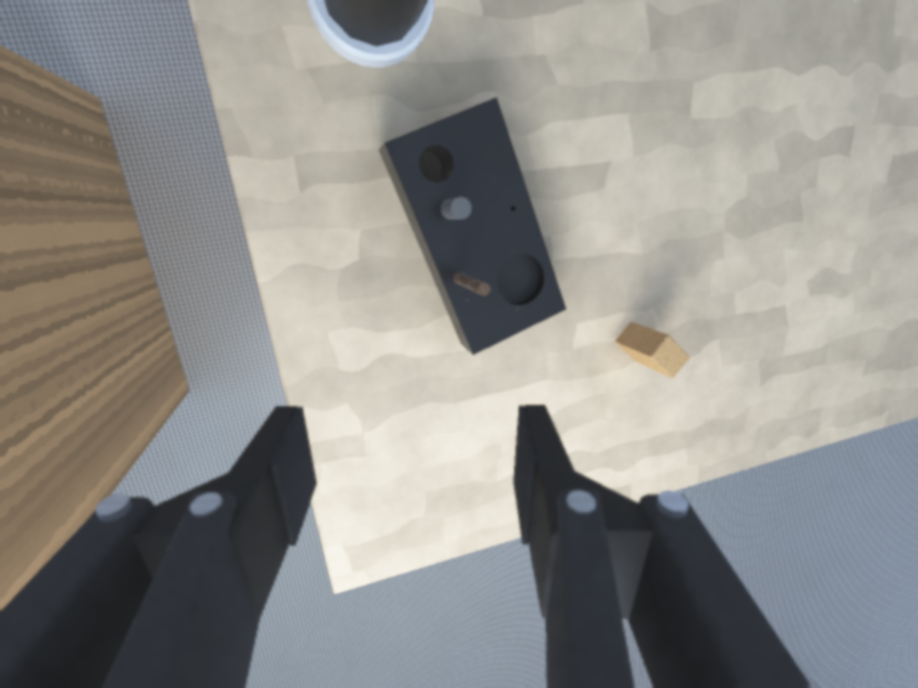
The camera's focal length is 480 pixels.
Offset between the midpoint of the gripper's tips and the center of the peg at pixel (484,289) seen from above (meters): 0.08 meters
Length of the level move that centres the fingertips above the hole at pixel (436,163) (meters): 0.11 meters
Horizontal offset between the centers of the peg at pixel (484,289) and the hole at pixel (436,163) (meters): 0.09 meters
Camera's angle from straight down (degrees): 21 degrees
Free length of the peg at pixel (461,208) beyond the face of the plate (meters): 0.03 meters
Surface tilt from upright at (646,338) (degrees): 0 degrees
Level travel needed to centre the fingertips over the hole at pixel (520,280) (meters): 0.14 meters
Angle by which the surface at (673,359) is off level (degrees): 0 degrees
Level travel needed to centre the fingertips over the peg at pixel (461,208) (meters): 0.10 meters
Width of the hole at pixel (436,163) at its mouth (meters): 0.03 meters
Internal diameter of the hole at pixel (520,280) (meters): 0.04 meters
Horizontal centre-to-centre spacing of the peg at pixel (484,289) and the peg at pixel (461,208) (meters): 0.05 meters
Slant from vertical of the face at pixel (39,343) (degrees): 0 degrees
